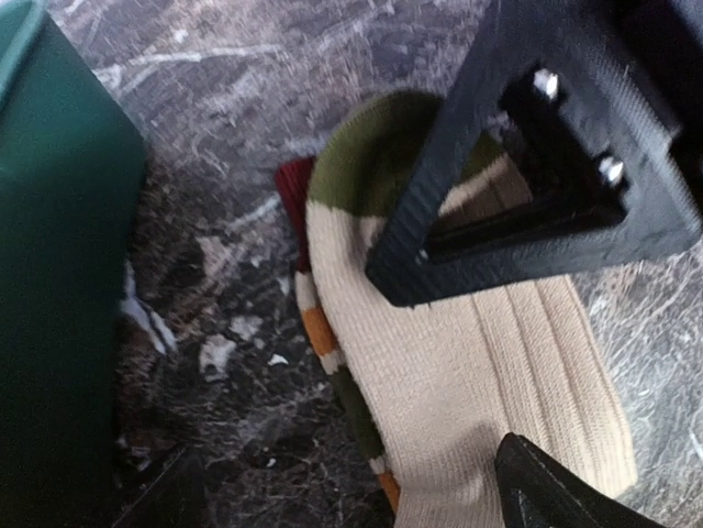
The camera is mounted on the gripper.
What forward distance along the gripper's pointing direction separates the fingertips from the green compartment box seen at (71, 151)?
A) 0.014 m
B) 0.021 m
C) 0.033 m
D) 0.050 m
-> C
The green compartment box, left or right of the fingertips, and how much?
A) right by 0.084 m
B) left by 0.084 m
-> B
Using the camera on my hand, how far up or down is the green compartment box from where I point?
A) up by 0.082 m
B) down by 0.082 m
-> A
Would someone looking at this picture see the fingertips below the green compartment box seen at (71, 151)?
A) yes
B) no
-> A
